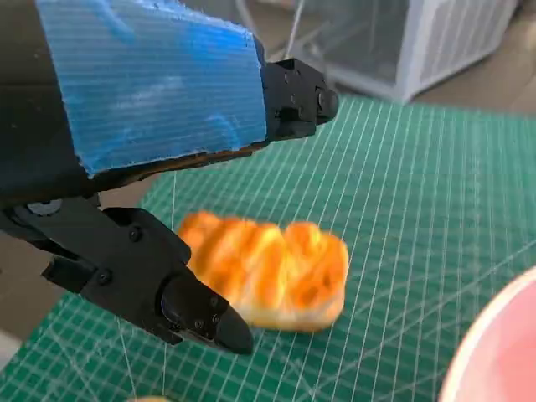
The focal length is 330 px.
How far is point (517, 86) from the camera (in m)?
1.392
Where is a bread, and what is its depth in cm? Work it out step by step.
Position in the image: (281, 278)
Edges: (255, 325), (265, 223)
Span in pixels = sqrt((265 - 255)^2 + (325 - 223)^2) = 102 px
Actual span ≈ 5.9 cm
Depth = focal length * actual span / span in pixels = 330 * 5.9 / 102 = 19.1 cm
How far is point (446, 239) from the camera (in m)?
0.227
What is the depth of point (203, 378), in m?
0.188
